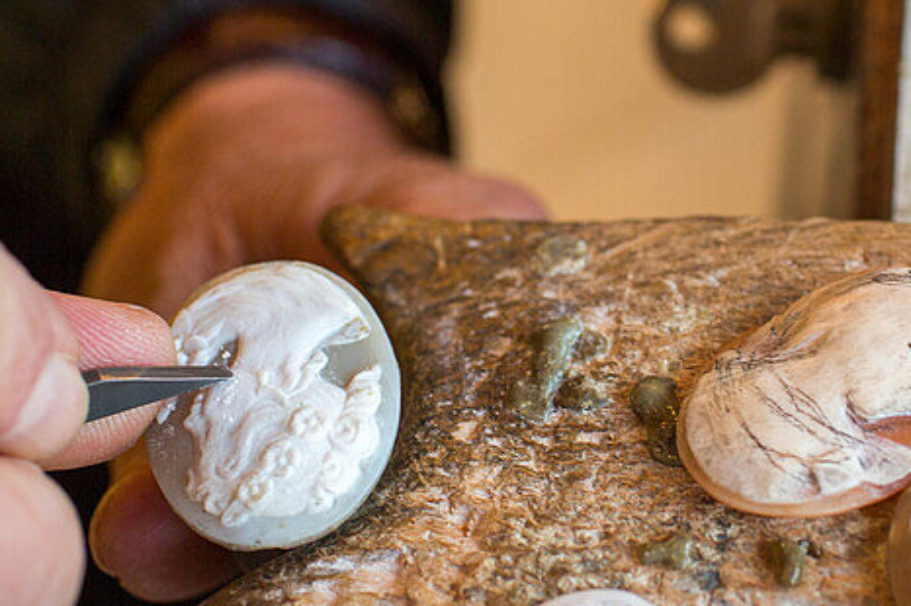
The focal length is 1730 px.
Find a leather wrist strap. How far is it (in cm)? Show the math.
Location: (266, 49)
Edges: (128, 100), (403, 61)
Size in the image = √((403 - 128)² + (100 - 61)²) = 278 px
Real size ≈ 5.9 cm
Distance from the camera = focal length × real size / size in the image = 1730 × 5.9 / 278 = 36.7 cm
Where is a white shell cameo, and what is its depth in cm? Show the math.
Location: (278, 407)
Edges: (239, 548), (315, 266)
Size in the image = √((315 - 239)² + (548 - 266)²) = 292 px
Real size ≈ 3.9 cm
Distance from the camera = focal length × real size / size in the image = 1730 × 3.9 / 292 = 23.1 cm
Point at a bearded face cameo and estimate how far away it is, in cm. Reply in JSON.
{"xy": [837, 397], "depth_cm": 22.1}
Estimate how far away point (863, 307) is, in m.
0.228
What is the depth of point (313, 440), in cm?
22.9
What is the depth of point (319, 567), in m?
0.227
